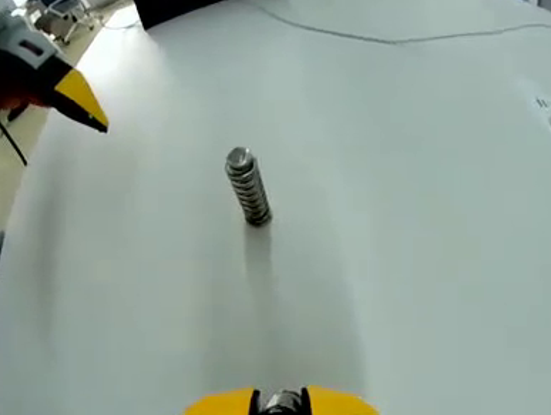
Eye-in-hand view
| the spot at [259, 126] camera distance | 8.9 inches |
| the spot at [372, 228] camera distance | 6.8 inches |
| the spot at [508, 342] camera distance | 4.9 inches |
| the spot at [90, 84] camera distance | 12.6 inches |
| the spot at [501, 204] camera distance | 6.7 inches |
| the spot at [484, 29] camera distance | 12.2 inches |
